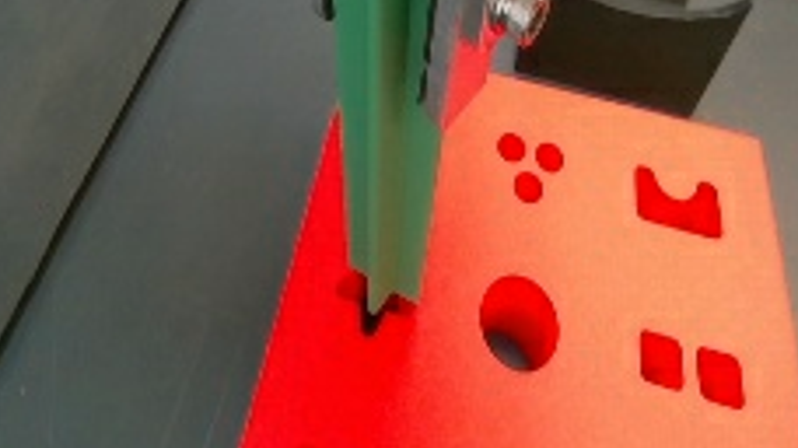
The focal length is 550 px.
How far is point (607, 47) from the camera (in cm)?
34.7
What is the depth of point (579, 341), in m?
0.241
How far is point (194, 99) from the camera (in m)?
0.371
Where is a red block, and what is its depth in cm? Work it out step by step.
Position in the image: (596, 372)
Edge pixels: (274, 334), (792, 334)
Size in the image = 792 - 274 = 518 px
Real size ≈ 23.1 cm
Distance from the camera = focal length · real size / size in the image = 550 · 23.1 / 518 = 24.5 cm
